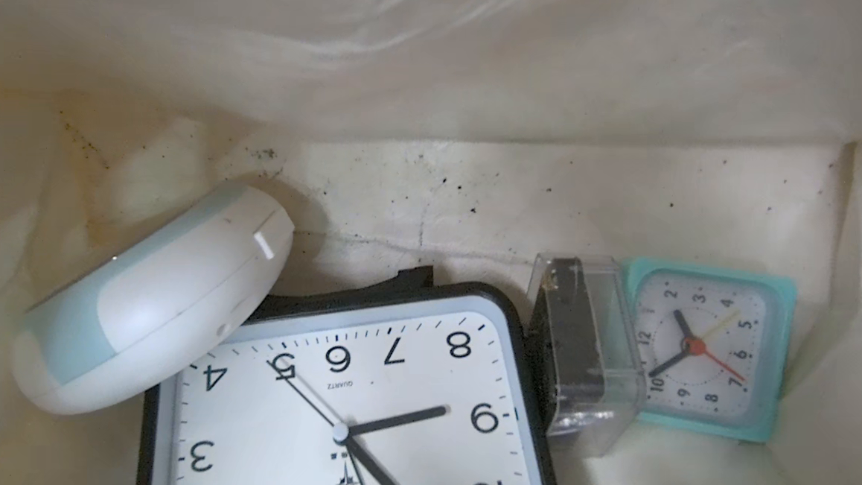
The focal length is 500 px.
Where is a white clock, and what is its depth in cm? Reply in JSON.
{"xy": [346, 452], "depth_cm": 18.7}
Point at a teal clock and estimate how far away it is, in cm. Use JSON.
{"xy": [709, 315], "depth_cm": 20.5}
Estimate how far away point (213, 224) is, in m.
0.17
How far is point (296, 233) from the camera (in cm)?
22.8
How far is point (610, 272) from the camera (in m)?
0.19
